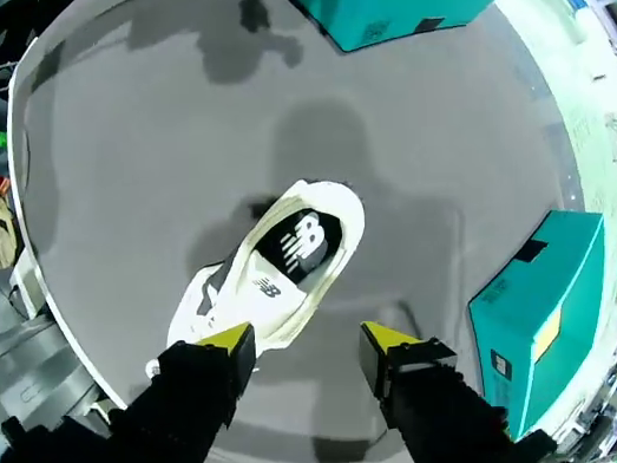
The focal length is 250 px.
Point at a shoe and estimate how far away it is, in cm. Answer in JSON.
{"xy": [268, 274], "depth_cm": 19.6}
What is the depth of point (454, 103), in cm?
28.5
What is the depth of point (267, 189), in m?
0.28
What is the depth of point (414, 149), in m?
0.29
